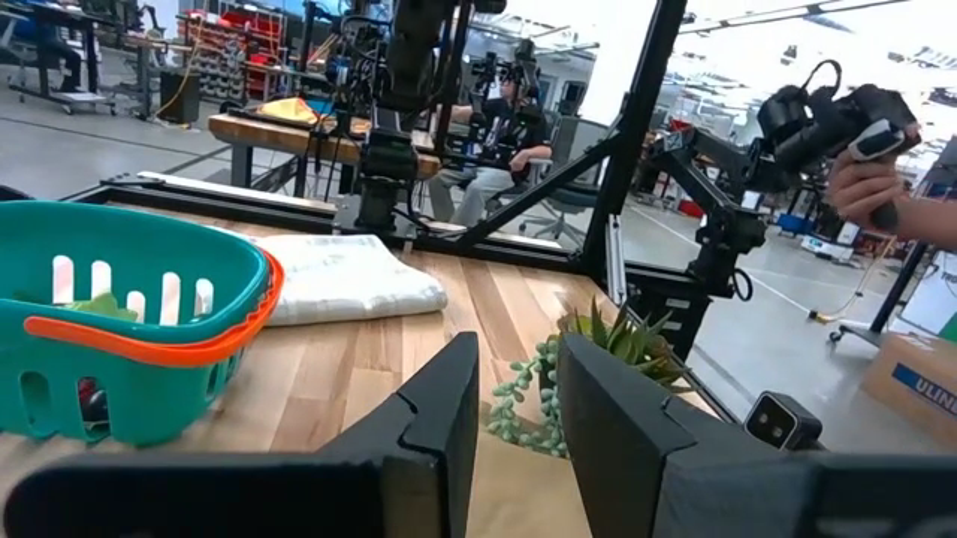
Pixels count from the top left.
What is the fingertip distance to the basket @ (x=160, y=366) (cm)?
approx. 24.7cm
